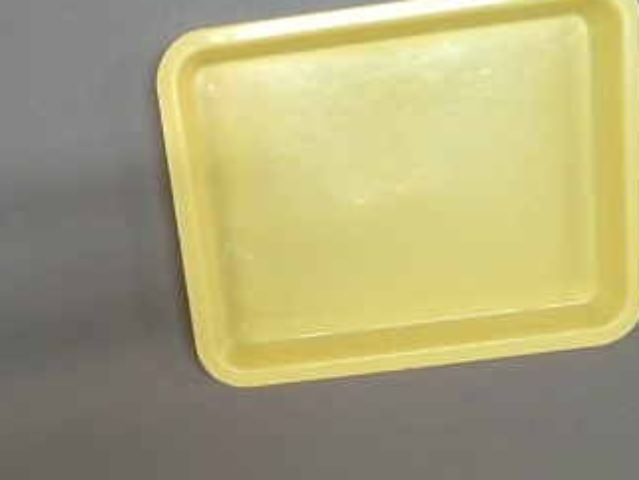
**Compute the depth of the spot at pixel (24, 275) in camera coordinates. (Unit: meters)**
Around 0.570 meters.

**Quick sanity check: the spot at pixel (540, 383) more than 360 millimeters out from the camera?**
yes

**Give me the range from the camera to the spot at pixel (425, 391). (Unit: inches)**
I'd say 24.5 inches.

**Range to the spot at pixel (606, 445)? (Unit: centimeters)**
64.7 centimeters.

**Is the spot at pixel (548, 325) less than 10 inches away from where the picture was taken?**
no

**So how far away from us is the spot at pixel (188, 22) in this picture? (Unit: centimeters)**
Roughly 54.4 centimeters from the viewpoint.

